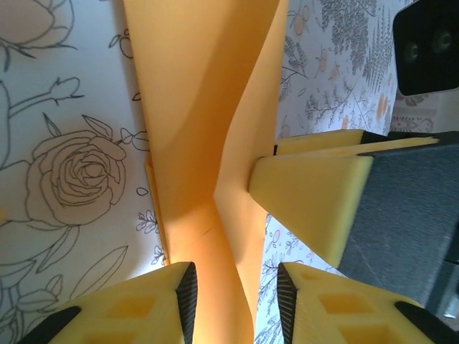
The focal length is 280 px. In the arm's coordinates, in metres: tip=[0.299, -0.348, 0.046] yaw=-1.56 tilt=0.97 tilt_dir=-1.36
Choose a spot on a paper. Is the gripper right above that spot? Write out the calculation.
Paper: at (204, 107)
Spot straight below the gripper: (179, 249)
Gap right in the image ≈ 0.015 m
Gap up in the image ≈ 0.053 m
Image right, in the arm's axes = (cos(yaw), sin(yaw)) = (cos(-1.56), sin(-1.56)) = (0.011, -1.000)
Image up, in the arm's axes = (-sin(yaw), cos(yaw)) = (1.000, 0.011)
Move = gap right × image right + gap up × image up = 0.015 × (0.011, -1.000) + 0.053 × (1.000, 0.011) = (0.053, -0.014) m
Target = tip + move = (0.299, -0.348) + (0.053, -0.014) = (0.352, -0.362) m
Distance to move = √(0.053² + (-0.014)²) = 0.055 m
Lined up (within 0.02 m)? 0.055 ≥ 0.02, so no
